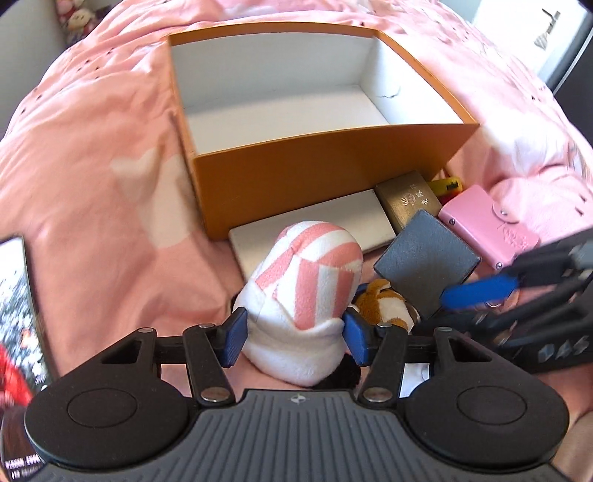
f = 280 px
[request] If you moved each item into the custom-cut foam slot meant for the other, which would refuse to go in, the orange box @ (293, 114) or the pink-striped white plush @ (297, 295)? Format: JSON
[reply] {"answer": "the orange box"}
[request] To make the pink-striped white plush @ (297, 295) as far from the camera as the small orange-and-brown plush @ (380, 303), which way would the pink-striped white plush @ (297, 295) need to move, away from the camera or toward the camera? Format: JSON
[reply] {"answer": "away from the camera"}
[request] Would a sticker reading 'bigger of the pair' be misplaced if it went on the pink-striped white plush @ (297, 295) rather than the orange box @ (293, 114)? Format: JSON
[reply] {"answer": "yes"}
